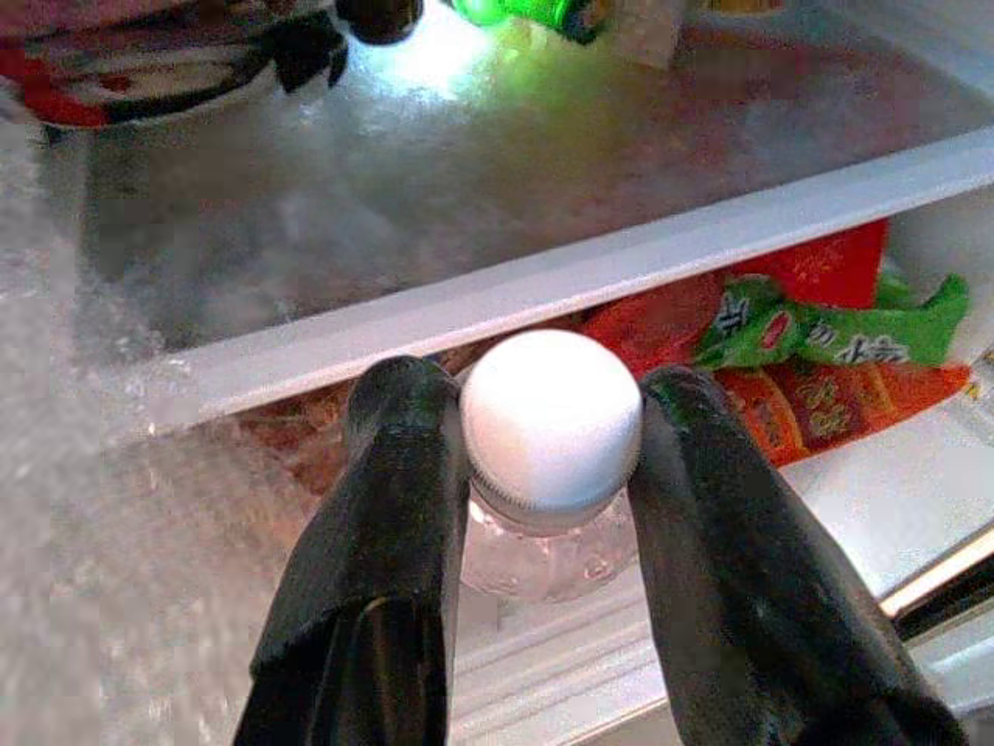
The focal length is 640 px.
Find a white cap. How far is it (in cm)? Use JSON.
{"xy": [550, 404], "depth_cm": 8.7}
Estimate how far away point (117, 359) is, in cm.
18.6
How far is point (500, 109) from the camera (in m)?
0.387
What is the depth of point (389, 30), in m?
0.431
